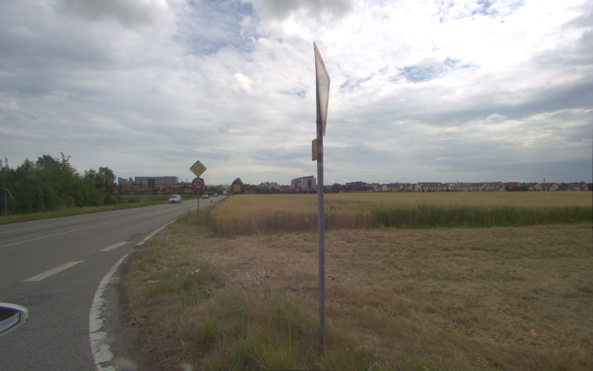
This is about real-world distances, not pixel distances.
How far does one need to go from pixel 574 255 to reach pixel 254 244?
8684 mm

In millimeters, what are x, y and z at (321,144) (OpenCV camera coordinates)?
(237, -445, 2991)

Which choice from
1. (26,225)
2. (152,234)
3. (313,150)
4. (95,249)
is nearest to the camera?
(313,150)

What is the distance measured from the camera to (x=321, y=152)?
9.80 ft

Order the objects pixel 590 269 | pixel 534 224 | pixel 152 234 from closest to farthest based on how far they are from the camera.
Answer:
pixel 590 269, pixel 152 234, pixel 534 224

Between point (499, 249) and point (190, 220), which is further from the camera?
point (190, 220)

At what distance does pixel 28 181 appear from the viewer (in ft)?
107

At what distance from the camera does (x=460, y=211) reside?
1519cm

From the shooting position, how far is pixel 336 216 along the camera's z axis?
13.2m

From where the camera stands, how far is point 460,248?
8889 mm

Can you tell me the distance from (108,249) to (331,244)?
20.9ft

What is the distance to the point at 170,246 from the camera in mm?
8412

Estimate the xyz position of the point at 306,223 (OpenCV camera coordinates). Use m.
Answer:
(0.40, 1.30, 12.86)

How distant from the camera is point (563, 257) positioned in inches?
309

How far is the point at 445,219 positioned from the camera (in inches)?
550

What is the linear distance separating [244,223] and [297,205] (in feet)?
24.1

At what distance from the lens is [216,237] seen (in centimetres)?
1178

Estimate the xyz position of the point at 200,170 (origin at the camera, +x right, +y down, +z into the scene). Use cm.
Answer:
(-482, -101, 1521)

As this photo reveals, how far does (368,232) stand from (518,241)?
4945 mm

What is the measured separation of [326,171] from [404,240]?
802 centimetres

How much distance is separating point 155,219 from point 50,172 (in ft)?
107

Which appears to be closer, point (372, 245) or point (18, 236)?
point (372, 245)
